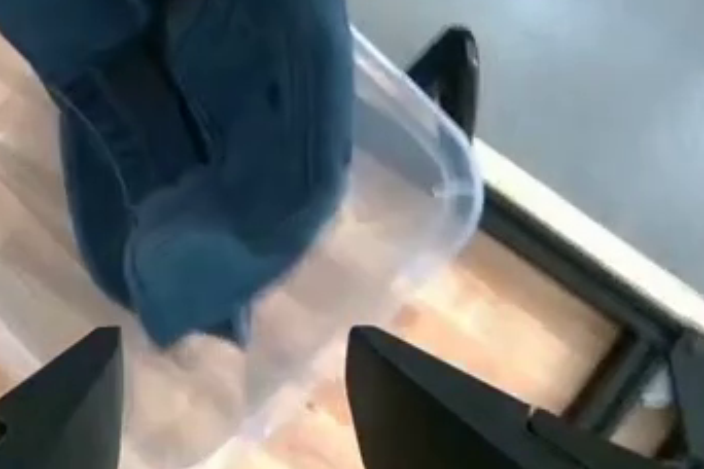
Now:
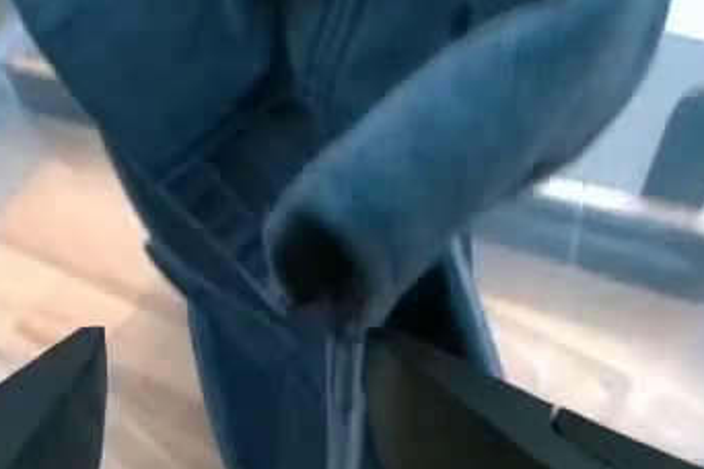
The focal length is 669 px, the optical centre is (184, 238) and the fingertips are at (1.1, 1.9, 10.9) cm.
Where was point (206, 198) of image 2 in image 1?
[90, 96]
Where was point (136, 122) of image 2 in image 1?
[44, 46]
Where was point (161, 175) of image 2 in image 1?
[58, 79]
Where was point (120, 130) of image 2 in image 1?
[29, 50]
